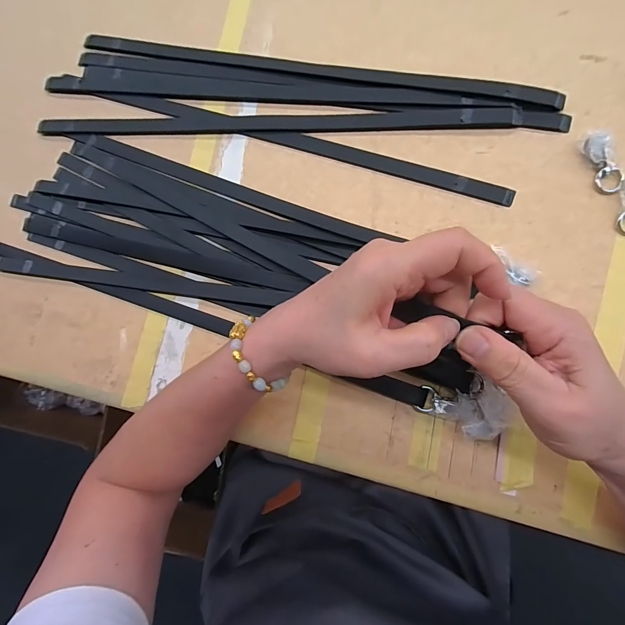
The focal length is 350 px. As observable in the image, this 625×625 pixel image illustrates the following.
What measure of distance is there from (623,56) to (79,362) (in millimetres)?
592

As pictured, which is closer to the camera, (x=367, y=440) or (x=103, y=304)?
(x=367, y=440)

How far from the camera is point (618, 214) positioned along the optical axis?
0.957 feet

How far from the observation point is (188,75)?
1.283 ft

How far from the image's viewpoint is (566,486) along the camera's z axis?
27.2 centimetres

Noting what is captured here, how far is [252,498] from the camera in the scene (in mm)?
497

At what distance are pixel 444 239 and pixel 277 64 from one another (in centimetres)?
31.7

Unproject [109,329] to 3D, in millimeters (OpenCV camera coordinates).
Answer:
(-210, 18, 369)

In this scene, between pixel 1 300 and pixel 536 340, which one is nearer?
pixel 536 340

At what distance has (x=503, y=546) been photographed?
436mm

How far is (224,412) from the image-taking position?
264 mm

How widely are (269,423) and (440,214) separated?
0.819ft

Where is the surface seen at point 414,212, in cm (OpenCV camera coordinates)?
(9.6, -9.3, 32.6)

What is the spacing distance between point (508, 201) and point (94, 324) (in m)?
0.425

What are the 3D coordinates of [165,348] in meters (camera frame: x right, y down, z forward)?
(-0.146, 0.036, 0.353)

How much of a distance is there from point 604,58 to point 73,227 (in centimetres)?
54.4

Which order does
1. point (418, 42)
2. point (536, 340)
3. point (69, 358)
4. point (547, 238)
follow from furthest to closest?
point (69, 358) → point (418, 42) → point (547, 238) → point (536, 340)

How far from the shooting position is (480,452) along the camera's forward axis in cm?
28.8

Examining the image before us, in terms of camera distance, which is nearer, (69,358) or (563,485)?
(563,485)

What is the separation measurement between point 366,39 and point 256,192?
0.620 feet

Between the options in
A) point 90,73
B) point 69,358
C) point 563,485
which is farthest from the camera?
point 90,73

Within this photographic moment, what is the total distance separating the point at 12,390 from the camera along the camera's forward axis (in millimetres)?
968

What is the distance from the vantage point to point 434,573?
0.343m
